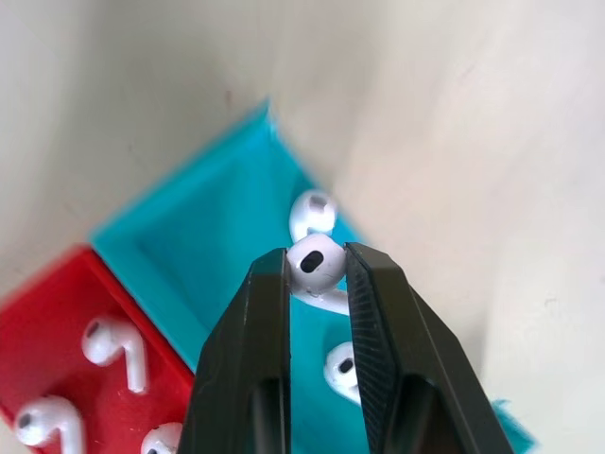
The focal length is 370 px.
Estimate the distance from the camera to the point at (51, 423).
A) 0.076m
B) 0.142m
B)
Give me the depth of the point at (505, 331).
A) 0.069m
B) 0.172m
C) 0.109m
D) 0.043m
B)
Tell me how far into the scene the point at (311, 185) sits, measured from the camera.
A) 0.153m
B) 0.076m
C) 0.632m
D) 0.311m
A)
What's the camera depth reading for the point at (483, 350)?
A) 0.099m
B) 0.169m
B)
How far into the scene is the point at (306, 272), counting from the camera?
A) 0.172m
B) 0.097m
B)
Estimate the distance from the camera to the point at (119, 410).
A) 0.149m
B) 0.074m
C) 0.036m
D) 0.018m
A)
